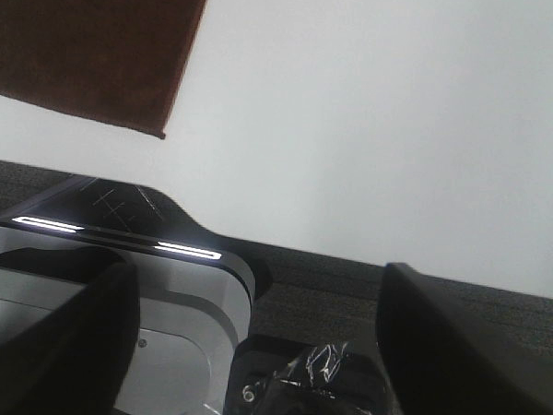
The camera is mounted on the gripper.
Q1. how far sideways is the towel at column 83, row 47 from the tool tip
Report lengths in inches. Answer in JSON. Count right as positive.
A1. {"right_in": -4.7}

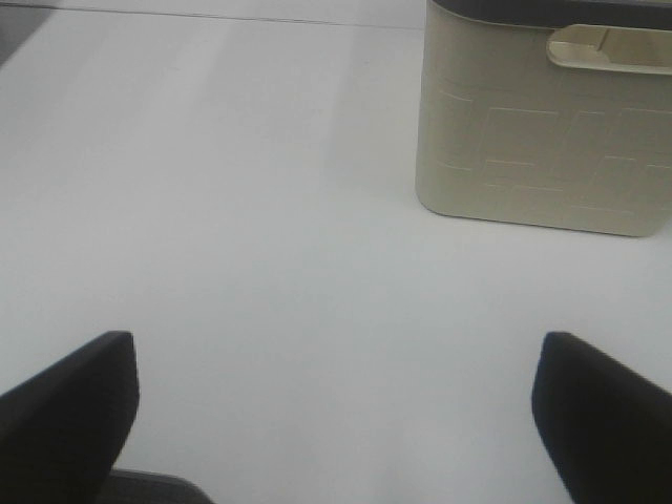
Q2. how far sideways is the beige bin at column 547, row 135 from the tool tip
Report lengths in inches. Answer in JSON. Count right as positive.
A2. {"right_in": 6.1}

